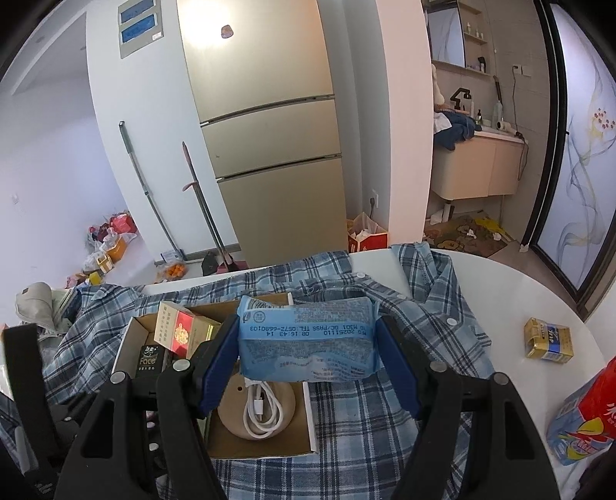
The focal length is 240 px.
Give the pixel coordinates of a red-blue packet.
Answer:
(585, 415)

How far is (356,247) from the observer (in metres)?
1.235

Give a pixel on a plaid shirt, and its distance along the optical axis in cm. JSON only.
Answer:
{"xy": [423, 307], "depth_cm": 24.0}

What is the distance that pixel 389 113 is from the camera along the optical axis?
0.865 metres

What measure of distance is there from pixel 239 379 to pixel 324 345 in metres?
0.171

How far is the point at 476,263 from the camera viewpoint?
0.323 m

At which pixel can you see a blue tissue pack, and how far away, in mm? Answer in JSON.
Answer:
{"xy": [308, 338], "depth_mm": 102}

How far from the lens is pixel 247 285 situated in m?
0.360

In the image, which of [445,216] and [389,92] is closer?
[389,92]

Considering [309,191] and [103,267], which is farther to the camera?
[103,267]

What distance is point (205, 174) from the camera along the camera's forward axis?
1.358 metres

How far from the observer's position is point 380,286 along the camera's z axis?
0.932 feet

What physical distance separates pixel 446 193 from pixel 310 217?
803mm

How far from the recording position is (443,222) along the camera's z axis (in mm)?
1662

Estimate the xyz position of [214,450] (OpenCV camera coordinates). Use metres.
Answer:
(-0.094, 0.197, 0.165)

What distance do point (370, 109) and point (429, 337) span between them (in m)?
1.220

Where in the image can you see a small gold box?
[548, 338]

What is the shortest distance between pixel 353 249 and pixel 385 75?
0.897 meters

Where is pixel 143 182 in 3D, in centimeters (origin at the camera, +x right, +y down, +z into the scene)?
(-113.6, -51.6, 130.4)

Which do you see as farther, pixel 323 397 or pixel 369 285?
pixel 369 285

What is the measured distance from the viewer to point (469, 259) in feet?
1.091
